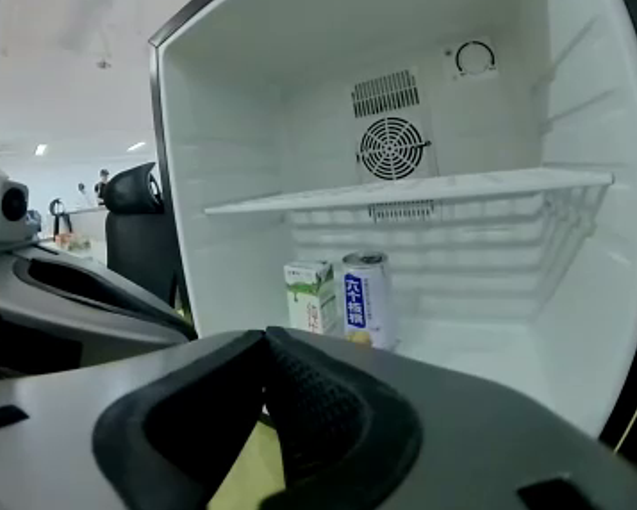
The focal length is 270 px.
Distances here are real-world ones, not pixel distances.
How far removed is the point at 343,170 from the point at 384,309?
0.201 meters

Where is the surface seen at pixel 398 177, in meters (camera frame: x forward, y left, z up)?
(0.341, -0.107, 0.097)

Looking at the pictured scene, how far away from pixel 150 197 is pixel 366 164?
0.703 meters

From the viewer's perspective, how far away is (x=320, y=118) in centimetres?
36.8

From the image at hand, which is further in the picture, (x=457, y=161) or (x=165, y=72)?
(x=457, y=161)

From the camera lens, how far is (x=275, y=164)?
39.9 cm

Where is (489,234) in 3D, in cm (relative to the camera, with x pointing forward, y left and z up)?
(32.0, -21.3, 1.8)

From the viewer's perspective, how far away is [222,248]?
32.2 cm

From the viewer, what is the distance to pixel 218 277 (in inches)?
12.62

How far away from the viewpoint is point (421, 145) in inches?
12.46

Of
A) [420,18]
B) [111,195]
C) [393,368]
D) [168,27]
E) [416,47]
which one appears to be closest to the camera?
[393,368]

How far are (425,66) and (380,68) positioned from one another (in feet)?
0.194

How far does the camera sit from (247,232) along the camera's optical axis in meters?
0.357

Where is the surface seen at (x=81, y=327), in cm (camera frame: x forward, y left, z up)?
(7.2, 7.9, -3.0)

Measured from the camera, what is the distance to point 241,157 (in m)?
0.335

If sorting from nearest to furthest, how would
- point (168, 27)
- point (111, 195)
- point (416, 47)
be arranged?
point (168, 27) < point (416, 47) < point (111, 195)

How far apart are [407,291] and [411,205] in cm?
12.0

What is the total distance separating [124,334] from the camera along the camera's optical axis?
82 millimetres

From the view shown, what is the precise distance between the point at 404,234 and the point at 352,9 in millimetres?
282

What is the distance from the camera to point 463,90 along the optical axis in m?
0.275

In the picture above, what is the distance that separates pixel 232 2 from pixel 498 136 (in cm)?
32.1

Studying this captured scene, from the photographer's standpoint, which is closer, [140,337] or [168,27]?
[140,337]
